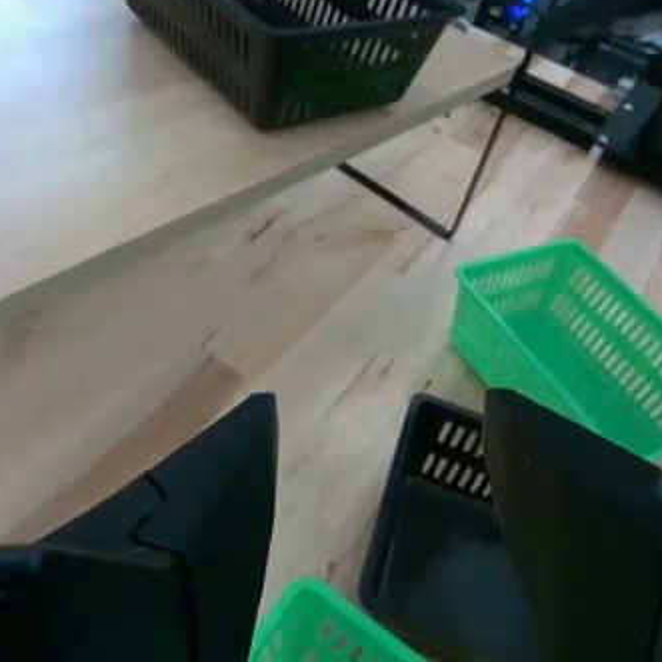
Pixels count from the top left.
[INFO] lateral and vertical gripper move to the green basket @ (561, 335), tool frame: right: 16.0 cm / down: 11.9 cm
